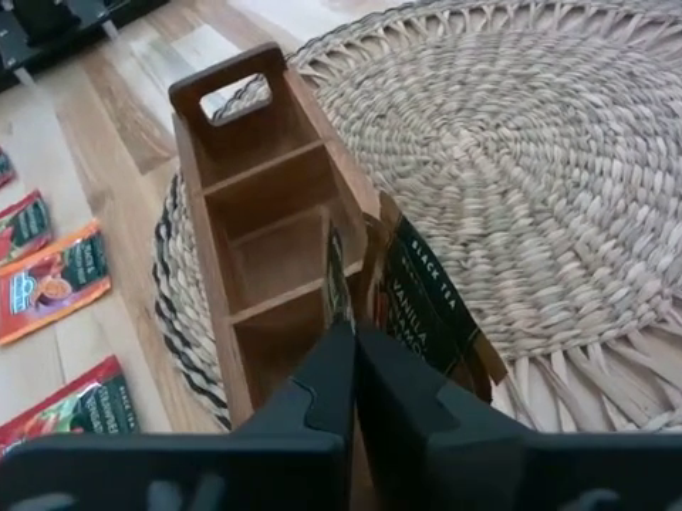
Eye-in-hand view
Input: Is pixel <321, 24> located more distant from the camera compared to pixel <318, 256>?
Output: yes
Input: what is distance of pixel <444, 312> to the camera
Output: 11.8 centimetres
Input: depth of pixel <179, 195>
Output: 30.0 centimetres
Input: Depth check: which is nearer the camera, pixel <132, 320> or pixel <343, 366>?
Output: pixel <343, 366>
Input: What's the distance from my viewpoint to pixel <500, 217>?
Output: 23.3 centimetres
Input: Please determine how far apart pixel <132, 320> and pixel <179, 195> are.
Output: 9.3 centimetres
